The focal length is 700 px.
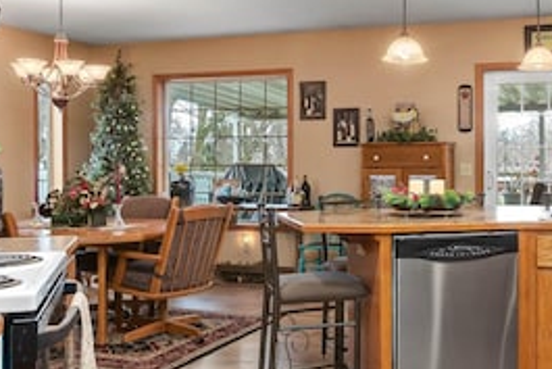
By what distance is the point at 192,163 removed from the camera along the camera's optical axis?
766cm

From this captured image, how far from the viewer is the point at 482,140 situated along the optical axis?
244 inches

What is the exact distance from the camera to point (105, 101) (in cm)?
718

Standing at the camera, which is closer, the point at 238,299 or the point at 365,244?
the point at 365,244

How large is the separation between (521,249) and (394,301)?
0.65 meters

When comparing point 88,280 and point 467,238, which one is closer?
point 467,238

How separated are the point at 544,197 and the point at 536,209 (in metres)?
1.38

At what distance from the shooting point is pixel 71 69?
5414 mm

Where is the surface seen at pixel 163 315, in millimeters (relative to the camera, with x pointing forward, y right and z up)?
(4896, -717, -862)

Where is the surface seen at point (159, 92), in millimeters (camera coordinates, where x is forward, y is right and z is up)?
(7654, -1187, 974)

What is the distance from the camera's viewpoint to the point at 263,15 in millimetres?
6241

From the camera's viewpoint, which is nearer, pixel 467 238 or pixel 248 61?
pixel 467 238

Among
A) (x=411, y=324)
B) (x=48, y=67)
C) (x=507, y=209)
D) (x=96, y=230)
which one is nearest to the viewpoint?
(x=411, y=324)

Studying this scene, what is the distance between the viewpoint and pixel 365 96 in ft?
22.0

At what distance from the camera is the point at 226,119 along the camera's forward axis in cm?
749

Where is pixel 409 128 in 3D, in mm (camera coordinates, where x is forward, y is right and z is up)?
(6356, 1233, 520)

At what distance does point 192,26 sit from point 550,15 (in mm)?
3287

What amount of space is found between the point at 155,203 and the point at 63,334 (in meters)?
4.19

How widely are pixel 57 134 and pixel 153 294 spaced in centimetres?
357

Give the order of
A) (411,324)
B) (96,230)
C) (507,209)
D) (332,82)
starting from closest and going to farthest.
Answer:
(411,324)
(507,209)
(96,230)
(332,82)

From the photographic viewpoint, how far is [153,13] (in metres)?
6.24

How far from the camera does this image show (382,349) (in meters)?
3.10

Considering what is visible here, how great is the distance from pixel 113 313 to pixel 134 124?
97.4 inches
